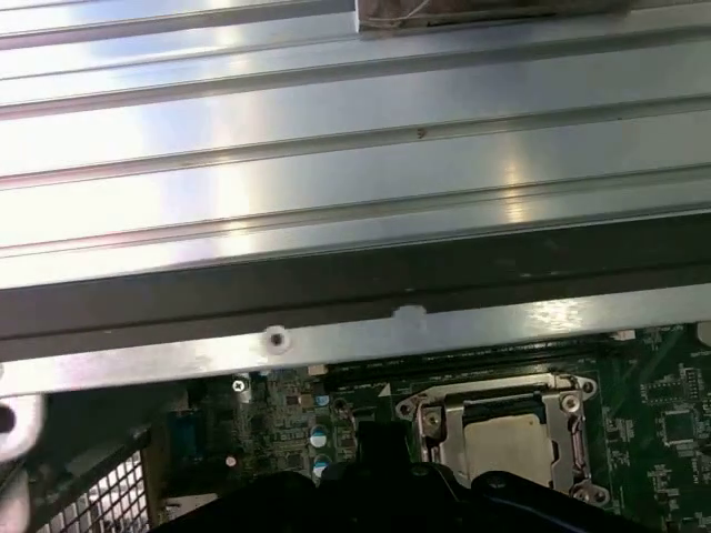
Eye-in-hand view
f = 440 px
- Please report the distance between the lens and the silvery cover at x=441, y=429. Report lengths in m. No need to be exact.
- 0.22 m.
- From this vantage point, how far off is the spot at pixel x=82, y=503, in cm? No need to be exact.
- 15 cm.
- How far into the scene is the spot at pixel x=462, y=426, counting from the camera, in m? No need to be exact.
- 0.22 m.
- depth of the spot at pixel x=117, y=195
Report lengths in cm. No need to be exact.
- 25 cm.
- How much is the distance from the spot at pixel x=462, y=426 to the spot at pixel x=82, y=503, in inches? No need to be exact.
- 6 in.
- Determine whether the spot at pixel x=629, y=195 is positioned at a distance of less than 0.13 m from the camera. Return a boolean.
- False
